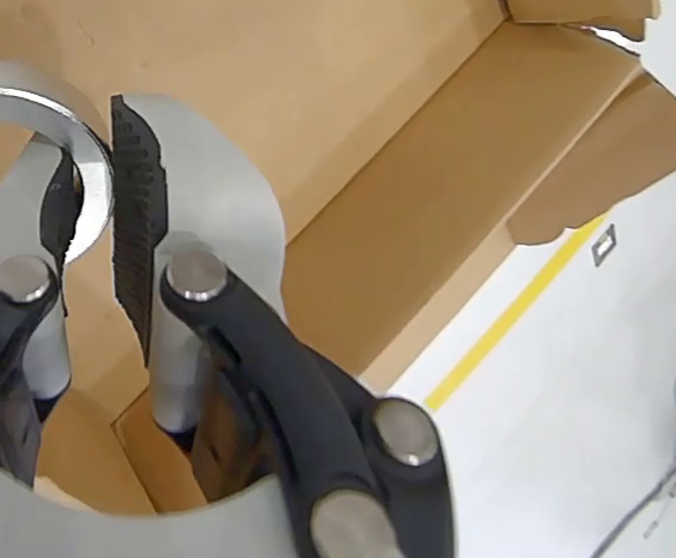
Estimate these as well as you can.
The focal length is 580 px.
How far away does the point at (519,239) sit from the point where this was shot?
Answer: 541 mm
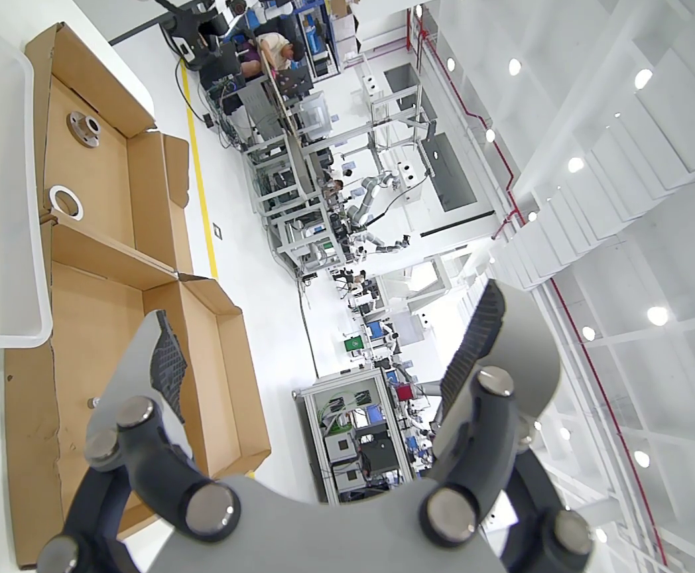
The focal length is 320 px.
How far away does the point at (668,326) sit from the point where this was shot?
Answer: 3345 mm
